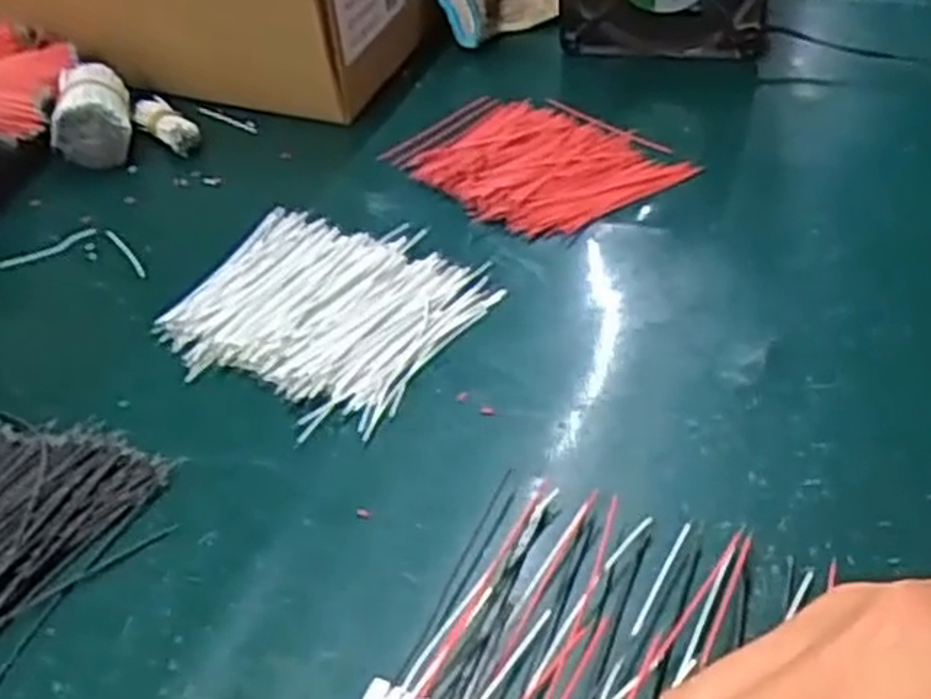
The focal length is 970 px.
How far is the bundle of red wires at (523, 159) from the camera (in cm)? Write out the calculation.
Edge pixels: (383, 155), (699, 172)
Physical size: about 16.1 cm
Size in the image = sqrt((699 - 383)^2 + (172 - 155)^2) = 316 px
Distance from the camera = focal length * physical size / size in the image = 970 * 16.1 / 316 = 49.4 cm
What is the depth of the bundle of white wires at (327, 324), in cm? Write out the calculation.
Edge pixels: (154, 331), (503, 291)
Physical size: about 14.6 cm
Size in the image = sqrt((503 - 154)^2 + (331 - 291)^2) = 351 px
Distance from the camera = focal length * physical size / size in the image = 970 * 14.6 / 351 = 40.3 cm
